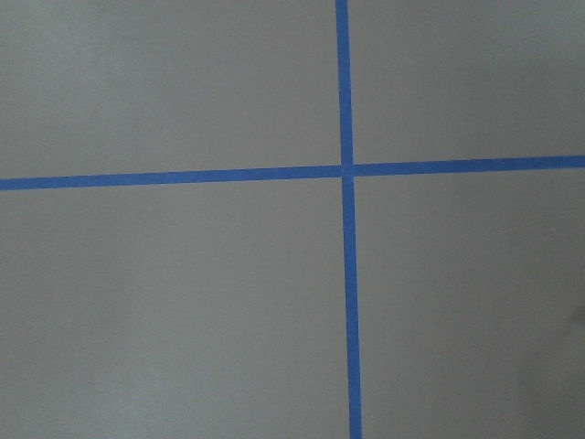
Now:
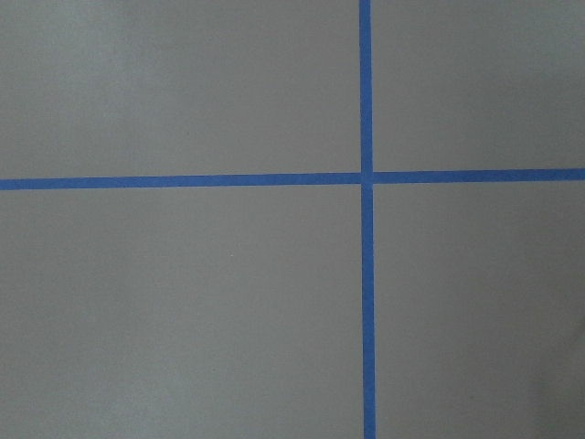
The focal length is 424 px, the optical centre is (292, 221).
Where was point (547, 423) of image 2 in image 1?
[536, 418]
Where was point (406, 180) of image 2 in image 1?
[388, 172]
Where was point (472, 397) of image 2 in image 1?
[459, 393]
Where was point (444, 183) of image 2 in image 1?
[427, 174]
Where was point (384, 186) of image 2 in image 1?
[365, 178]
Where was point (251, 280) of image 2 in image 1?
[231, 279]
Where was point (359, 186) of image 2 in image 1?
[340, 179]
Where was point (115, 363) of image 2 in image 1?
[93, 368]
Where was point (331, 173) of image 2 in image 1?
[310, 166]
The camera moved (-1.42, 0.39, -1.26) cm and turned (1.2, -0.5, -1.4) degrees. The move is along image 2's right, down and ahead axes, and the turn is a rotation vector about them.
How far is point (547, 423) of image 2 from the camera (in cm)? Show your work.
Match in image 1: (536, 418)
Lens distortion: small
Without the rotation = (536, 418) rotated by (-1.2, 0.5, 1.4) degrees = (538, 436)
Disparity in y = 436 - 423 = 13 px
Pixels from centre = 436 - 221 = 215 px
Depth = (focal length * move down - pixels from centre * move ahead) / disparity = (424 * 0.39 - 215 * (-1.26)) / 13 = (165.36 - (-270.9)) / 13 = 436.26 / 13 = 33.6 cm
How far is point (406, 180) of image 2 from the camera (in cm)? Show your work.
Match in image 1: (388, 172)
Lens distortion: small
Without the rotation = (388, 172) rotated by (-1.2, 0.5, 1.4) degrees = (393, 183)
Disparity in x = 393 - 406 = -13 px
Pixels from centre = 393 - 292 = 101 px
Depth = (focal length * move right - pixels from centre * move ahead) / disparity = (424 * (-1.42) - 101 * (-1.26)) / (-13) = (-602.08 - (-127.26)) / (-13) = -474.82 / (-13) = 36.5 cm
